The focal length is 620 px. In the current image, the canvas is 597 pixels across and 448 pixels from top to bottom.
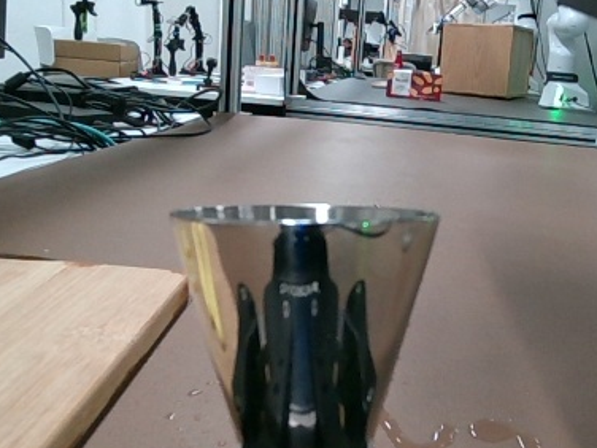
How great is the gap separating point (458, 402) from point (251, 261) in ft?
0.72

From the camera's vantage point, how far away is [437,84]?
2354mm

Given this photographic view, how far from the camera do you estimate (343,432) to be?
0.11 meters

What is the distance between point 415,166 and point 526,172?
0.18 meters

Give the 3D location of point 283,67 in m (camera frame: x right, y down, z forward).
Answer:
(-0.047, -0.516, 2.022)

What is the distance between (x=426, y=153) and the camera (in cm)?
102.6

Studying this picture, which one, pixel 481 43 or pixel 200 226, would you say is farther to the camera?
pixel 481 43

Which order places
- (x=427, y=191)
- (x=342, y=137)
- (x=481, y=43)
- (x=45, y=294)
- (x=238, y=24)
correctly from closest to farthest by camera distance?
(x=45, y=294) < (x=427, y=191) < (x=342, y=137) < (x=238, y=24) < (x=481, y=43)

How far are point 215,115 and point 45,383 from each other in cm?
111.4

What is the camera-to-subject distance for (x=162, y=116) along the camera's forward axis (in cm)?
121.9

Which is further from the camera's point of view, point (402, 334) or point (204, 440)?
point (204, 440)

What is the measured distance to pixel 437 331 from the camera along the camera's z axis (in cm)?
36.6

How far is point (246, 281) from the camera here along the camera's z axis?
0.10m

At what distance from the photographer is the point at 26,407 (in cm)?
24.8

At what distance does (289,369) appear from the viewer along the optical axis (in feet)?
0.35

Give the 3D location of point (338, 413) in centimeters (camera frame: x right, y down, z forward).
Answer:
(0.7, 3.3, 10.8)

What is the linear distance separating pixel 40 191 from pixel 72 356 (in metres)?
0.39

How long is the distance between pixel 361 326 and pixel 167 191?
0.57 metres

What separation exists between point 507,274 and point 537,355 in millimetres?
136

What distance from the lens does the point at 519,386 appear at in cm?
30.6

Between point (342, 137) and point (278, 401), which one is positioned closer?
point (278, 401)

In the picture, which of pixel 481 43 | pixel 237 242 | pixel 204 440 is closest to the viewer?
pixel 237 242

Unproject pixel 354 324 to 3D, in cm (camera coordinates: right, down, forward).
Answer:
(1.0, 1.7, 10.6)
